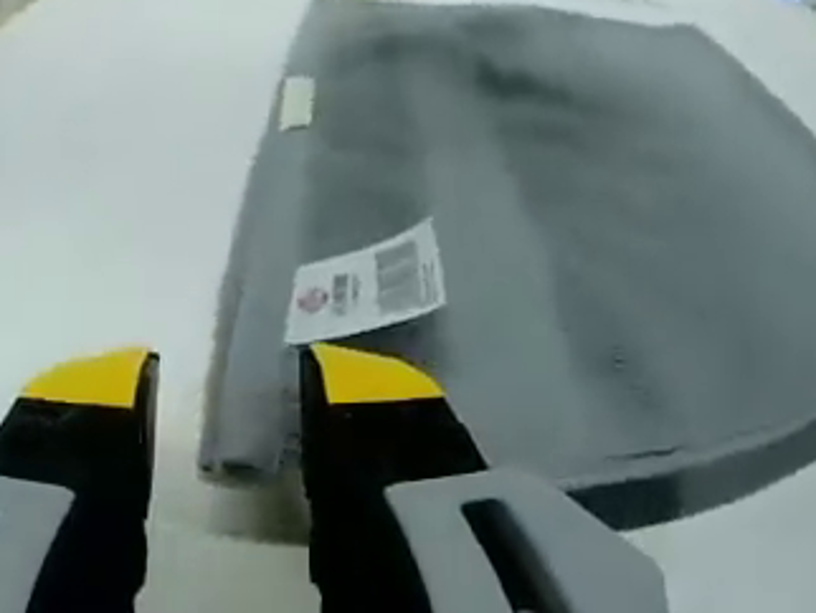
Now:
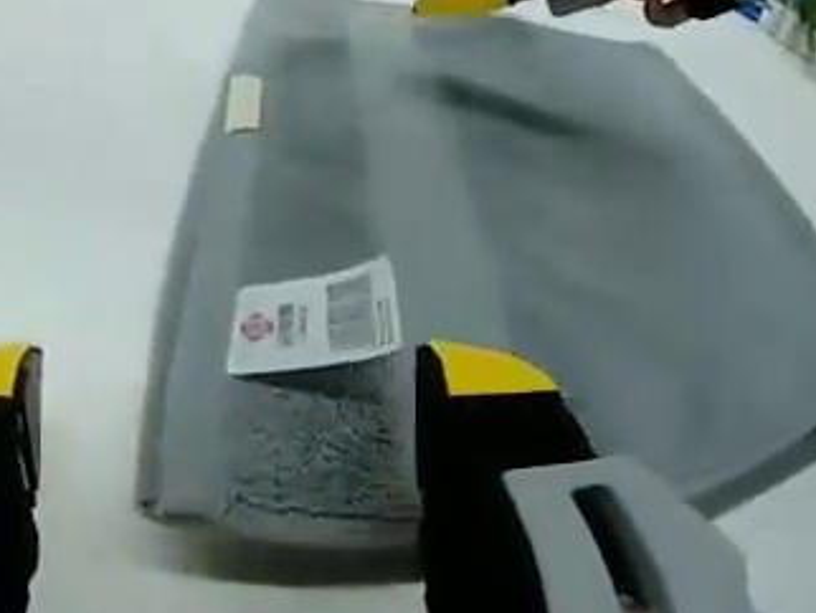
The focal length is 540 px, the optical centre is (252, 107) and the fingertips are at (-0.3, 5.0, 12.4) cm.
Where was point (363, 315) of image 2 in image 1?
[409, 279]
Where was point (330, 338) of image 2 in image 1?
[380, 302]
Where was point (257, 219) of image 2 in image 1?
[312, 205]
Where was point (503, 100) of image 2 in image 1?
[541, 84]
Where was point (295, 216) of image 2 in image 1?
[346, 200]
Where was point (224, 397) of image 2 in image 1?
[283, 364]
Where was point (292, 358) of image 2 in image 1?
[346, 324]
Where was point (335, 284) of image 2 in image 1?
[383, 253]
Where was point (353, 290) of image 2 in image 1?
[399, 256]
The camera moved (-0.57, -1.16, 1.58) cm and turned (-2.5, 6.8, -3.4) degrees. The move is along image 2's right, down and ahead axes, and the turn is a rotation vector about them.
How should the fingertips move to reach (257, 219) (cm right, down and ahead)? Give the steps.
Same point in image 1: (312, 205)
Lens distortion: small
Corrected for the turn = (312, 205) rotated by (2.5, -6.8, 3.4) degrees = (242, 182)
Disparity in y = 182 − 219 = -37 px
Pixels from centre = 182 − 107 = 75 px
Depth = (focal length × move down − pixels from centre × move ahead) / disparity = (540 × (-1.16) − 75 × 1.58) / (-37) = (-626.4 − 118.5) / (-37) = -744.9 / (-37) = 20.1 cm
Right of the camera = (x − centre x) × depth / focal length = (257 − 252) × 20.1 / 540 = 0.2 cm
Down from the camera = (y − centre y) × depth / focal length = (219 − 107) × 20.1 / 540 = 4.2 cm
Offset = (right, down, depth) − fingertips = (0.2, 4.2, 20.1) − (-0.3, 5.0, 12.4) = (0.5, -0.8, 7.7) cm
Between the fingers? no
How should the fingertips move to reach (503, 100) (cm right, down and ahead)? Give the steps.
Same point in image 1: (541, 84)
Lens distortion: too large to triangulate
Depth by eye ≈ 28.9 cm
Right of the camera ≈ 14.5 cm
Down from the camera ≈ -0.4 cm
Offset = (right, down, depth) − fingertips = (14.5, -0.4, 28.9) − (-0.3, 5.0, 12.4) = (14.8, -5.4, 16.5) cm
Between the fingers? no
